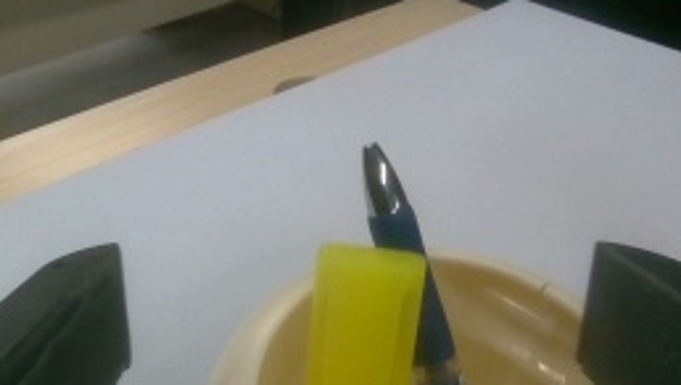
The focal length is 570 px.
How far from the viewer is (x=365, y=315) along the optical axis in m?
0.121

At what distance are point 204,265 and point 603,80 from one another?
33.0 cm

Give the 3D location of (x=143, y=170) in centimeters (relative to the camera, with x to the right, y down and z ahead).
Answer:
(-11.5, -1.3, 33.0)

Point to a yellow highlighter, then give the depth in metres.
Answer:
(360, 344), 0.122 metres

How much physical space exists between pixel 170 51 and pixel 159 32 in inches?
5.61

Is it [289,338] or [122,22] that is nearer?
[289,338]

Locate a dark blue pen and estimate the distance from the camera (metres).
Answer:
(431, 357), 0.133 metres

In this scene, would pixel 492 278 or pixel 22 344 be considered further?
pixel 492 278

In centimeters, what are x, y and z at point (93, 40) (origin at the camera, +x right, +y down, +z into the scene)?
(-63.2, -38.6, 144.9)

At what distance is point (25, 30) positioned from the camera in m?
1.305

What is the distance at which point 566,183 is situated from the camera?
341mm

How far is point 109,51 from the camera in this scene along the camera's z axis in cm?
195.5

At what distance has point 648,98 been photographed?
42.1 centimetres

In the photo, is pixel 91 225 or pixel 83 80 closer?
pixel 91 225

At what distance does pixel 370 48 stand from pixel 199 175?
0.252 m

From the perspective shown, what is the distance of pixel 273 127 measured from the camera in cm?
37.2

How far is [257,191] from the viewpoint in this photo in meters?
0.321

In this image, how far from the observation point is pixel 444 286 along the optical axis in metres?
0.152

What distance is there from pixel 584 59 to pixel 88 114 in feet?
1.250
